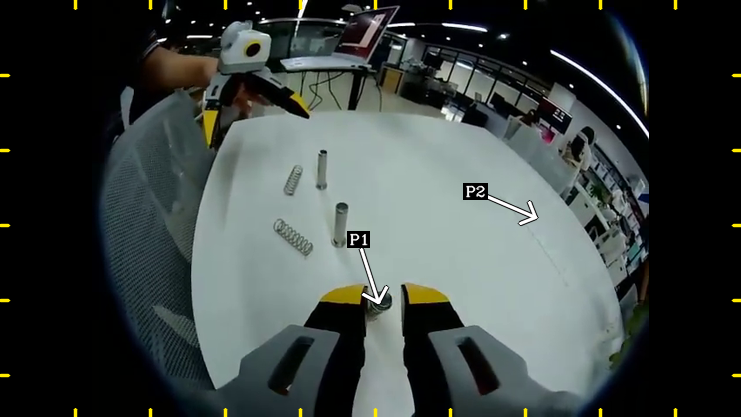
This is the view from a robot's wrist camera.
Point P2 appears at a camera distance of 0.355 meters.
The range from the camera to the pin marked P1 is 0.113 meters.
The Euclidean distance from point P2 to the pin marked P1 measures 0.483 meters.
